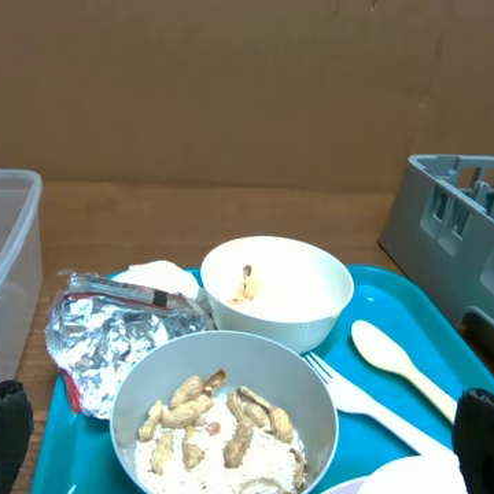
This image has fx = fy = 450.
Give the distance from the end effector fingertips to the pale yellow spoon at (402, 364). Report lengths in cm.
26.6

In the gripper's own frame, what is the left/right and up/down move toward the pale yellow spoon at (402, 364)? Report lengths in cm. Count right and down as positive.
[11.8, 14.9]

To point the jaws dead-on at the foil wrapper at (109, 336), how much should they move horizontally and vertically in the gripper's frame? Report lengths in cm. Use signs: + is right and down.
[-8.7, 10.7]

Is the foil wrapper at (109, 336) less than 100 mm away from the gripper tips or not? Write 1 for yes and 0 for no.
0

